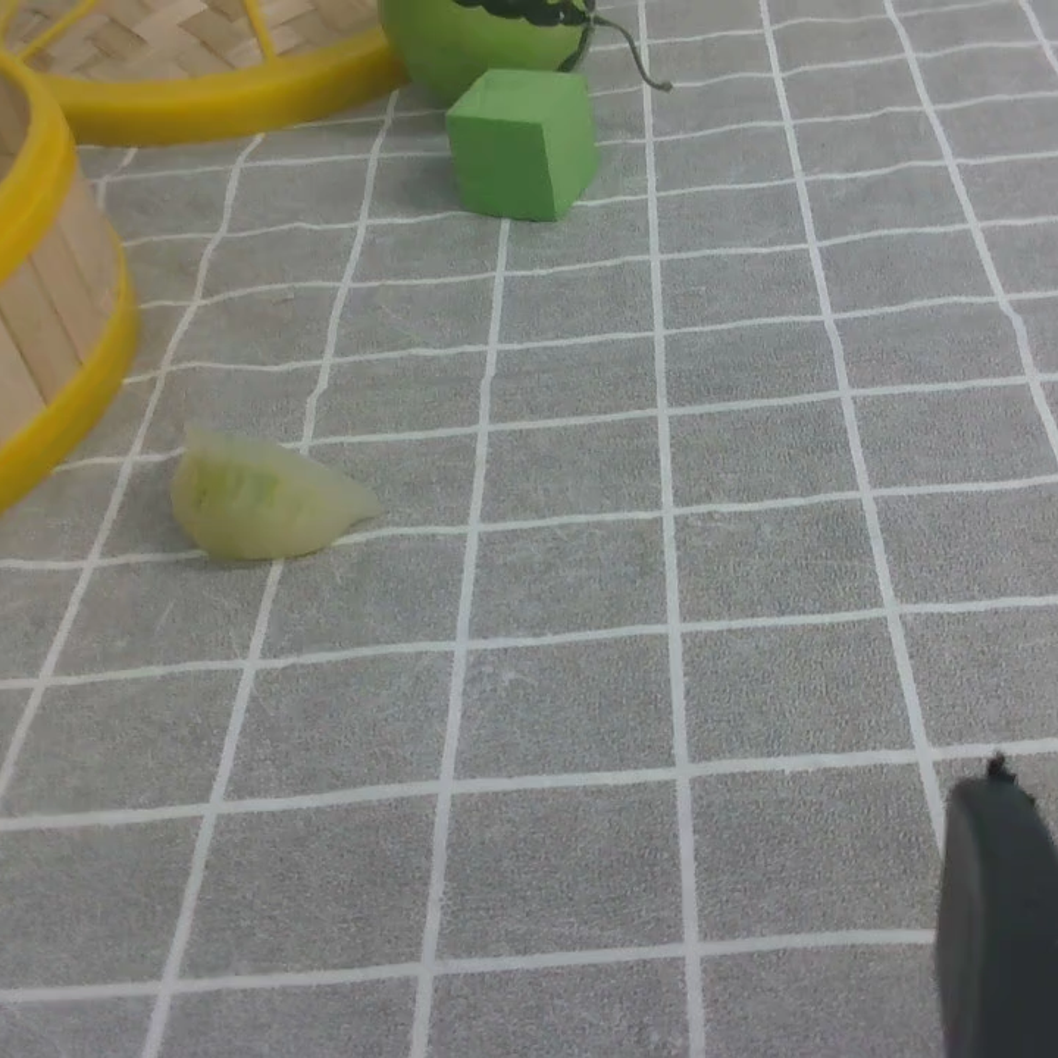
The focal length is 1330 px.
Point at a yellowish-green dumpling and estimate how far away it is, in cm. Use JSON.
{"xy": [265, 504], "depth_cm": 32.7}
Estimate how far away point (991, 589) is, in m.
0.31
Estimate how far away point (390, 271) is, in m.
0.43
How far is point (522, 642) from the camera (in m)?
0.31
